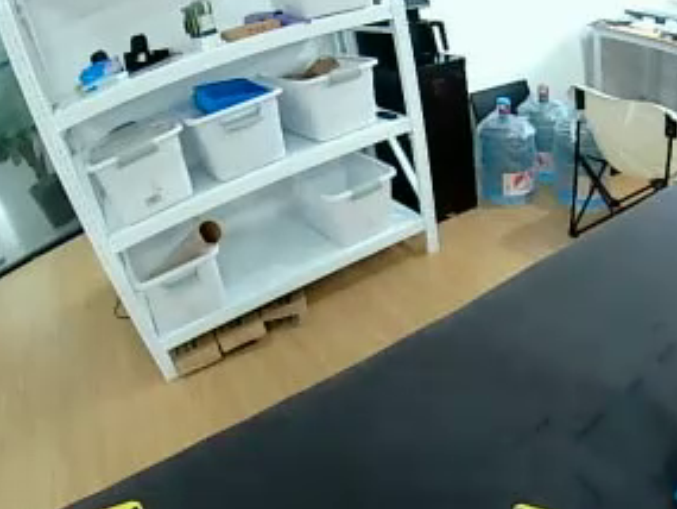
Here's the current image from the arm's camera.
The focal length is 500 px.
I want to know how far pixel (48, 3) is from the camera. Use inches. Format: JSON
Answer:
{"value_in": 52.9}
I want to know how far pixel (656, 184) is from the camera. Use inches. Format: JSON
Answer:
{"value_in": 61.8}
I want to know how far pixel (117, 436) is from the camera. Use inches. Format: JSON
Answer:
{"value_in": 56.3}
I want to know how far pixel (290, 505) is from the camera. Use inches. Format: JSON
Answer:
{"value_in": 15.6}
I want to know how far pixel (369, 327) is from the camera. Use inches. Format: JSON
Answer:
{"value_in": 65.8}
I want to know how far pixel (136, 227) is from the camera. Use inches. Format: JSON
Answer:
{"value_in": 54.3}
